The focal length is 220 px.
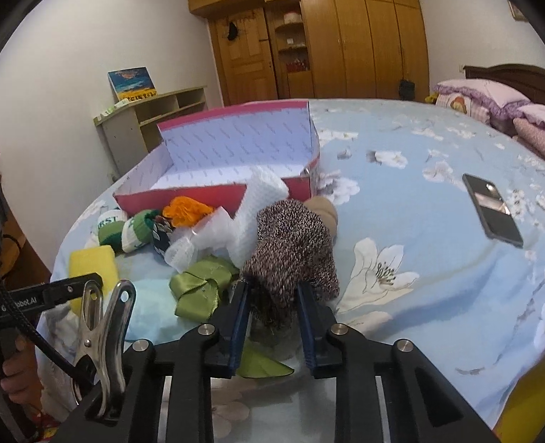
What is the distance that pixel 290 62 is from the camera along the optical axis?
102.88 inches

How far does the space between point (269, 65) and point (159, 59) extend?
1.69 m

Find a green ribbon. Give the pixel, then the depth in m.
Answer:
[199,288], 0.145 m

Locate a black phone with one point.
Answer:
(492, 209)

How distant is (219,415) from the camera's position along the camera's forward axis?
0.09 m

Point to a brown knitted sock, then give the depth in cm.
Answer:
[292,249], 12.4 cm

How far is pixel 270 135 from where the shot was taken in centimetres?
34.0

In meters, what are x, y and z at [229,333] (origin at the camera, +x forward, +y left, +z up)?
(0.073, 0.016, -0.041)

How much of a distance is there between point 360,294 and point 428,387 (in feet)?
0.38

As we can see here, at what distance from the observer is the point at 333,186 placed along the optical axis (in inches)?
10.43

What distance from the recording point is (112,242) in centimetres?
22.1

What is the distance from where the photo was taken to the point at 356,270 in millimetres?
168

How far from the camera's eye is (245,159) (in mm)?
357

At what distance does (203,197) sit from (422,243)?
0.754ft

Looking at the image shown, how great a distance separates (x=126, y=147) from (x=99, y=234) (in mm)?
1391

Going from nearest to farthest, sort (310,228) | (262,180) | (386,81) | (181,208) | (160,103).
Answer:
(310,228), (262,180), (181,208), (160,103), (386,81)

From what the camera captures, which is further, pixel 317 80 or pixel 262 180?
pixel 317 80

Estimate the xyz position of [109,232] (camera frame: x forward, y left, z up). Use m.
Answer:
(0.221, 0.205, -0.011)

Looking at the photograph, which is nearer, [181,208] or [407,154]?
[181,208]

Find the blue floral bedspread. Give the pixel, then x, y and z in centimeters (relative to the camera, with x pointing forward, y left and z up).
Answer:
(416, 170), at (27.6, -21.9, 8.0)

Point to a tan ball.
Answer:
(324, 213)

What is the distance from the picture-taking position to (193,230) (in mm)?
189
